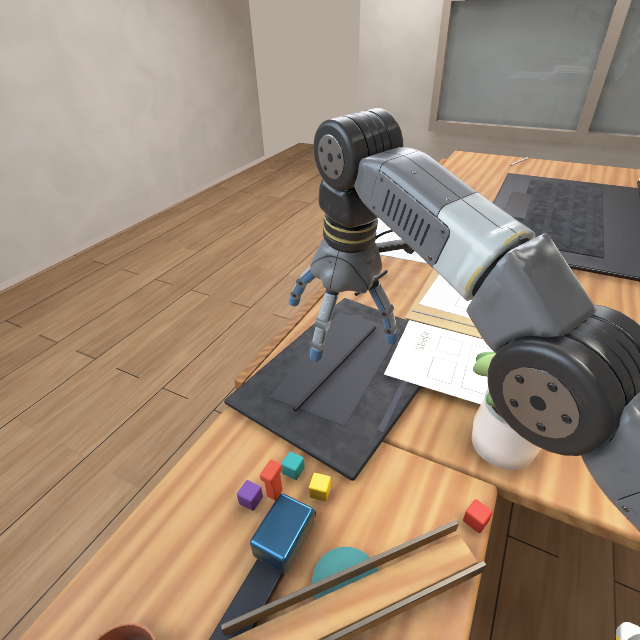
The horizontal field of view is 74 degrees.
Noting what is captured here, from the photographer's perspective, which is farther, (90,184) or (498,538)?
(90,184)

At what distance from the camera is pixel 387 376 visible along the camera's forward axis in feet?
3.378

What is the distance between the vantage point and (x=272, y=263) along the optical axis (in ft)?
9.983

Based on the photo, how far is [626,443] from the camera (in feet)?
0.870

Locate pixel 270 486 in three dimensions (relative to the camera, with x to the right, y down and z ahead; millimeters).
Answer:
(-82, 275, 698)

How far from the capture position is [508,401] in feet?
1.046

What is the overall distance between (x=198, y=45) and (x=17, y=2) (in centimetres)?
161.2

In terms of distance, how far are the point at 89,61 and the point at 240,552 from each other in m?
3.613

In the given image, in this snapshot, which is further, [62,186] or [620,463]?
[62,186]

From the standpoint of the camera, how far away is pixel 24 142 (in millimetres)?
2827

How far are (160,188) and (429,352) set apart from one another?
3.602 metres

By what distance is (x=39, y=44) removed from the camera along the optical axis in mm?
2757

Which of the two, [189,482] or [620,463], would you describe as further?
[189,482]

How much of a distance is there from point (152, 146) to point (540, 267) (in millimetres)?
4096

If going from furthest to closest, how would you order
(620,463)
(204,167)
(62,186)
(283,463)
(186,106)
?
(204,167) > (186,106) > (62,186) > (283,463) > (620,463)

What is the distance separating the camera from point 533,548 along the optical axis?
1422mm

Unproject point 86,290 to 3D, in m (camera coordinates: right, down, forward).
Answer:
(-1.557, -0.197, 2.816)

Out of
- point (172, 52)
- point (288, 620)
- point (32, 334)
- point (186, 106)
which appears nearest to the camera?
point (288, 620)

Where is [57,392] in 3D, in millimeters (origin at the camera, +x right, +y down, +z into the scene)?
(-1284, 355, 2066)

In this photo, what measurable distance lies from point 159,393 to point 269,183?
297.9 centimetres

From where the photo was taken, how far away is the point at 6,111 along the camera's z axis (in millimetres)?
2690

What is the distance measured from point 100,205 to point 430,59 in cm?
293.6

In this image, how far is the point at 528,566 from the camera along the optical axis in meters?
1.377
